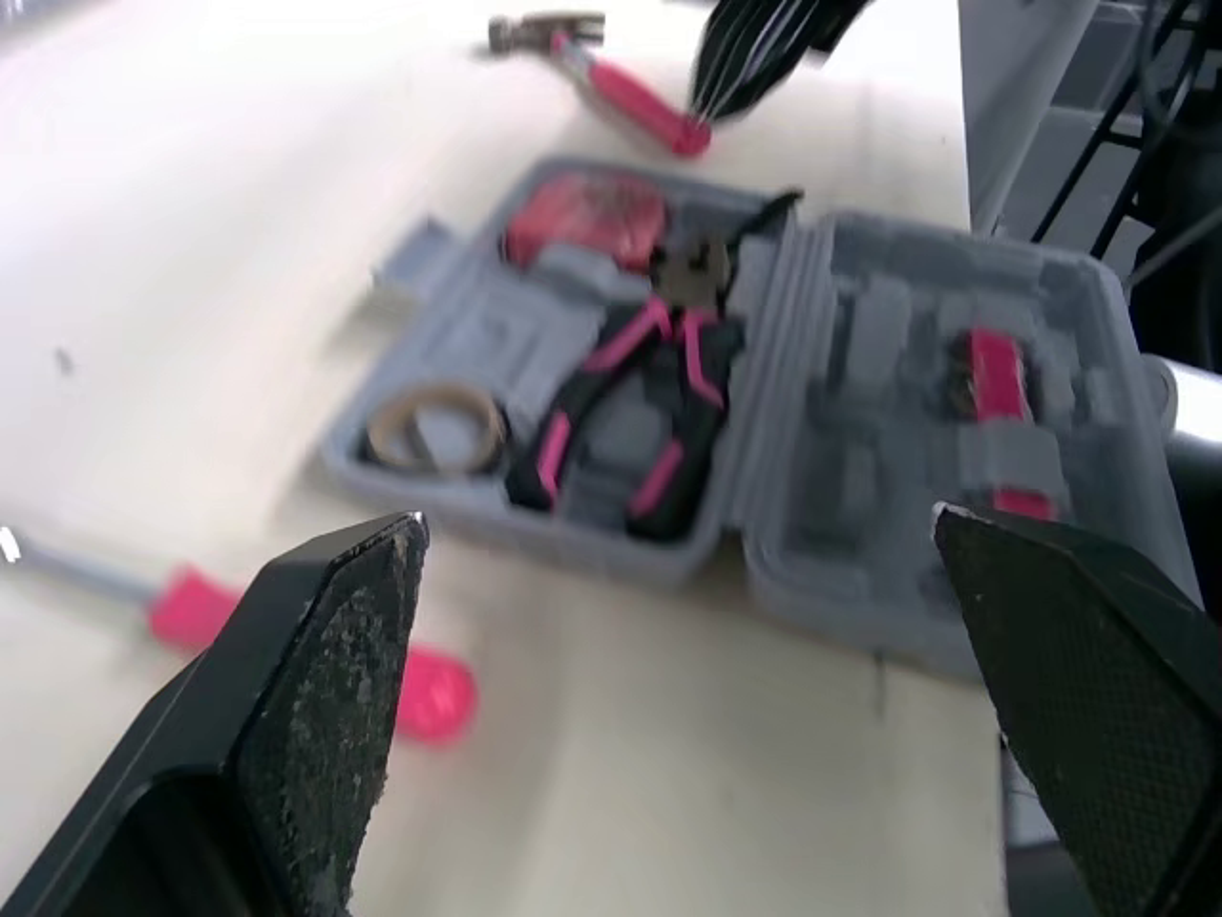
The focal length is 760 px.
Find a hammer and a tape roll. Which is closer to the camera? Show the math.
Hammer: at (562, 37), depth ≈ 44.6 cm
Tape roll: at (392, 428), depth ≈ 22.9 cm
Comparison: 22.9 < 44.6
Closer to the camera: tape roll
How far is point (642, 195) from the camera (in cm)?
32.1
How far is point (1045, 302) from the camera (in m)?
0.286
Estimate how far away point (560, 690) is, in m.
0.186
